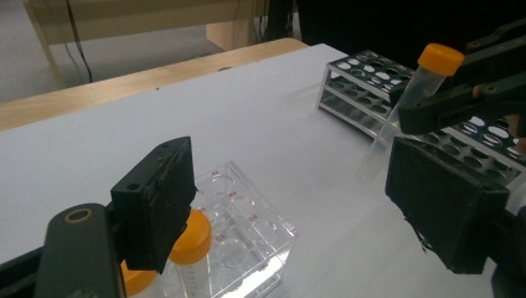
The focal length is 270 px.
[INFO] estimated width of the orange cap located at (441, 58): 2.0 cm
